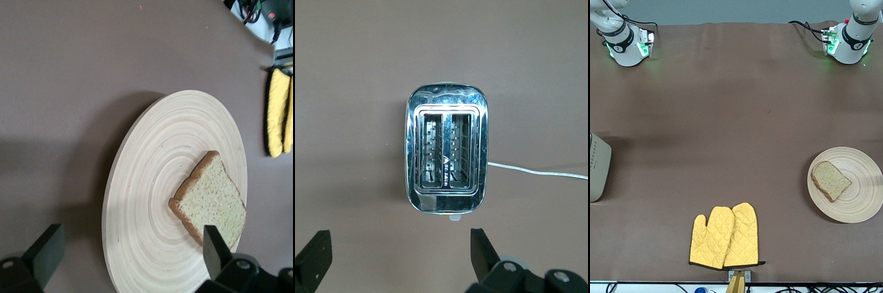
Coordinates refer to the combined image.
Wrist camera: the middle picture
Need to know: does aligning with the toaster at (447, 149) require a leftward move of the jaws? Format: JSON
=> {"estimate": false}
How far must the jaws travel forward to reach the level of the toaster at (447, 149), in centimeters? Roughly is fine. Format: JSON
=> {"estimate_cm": 28}
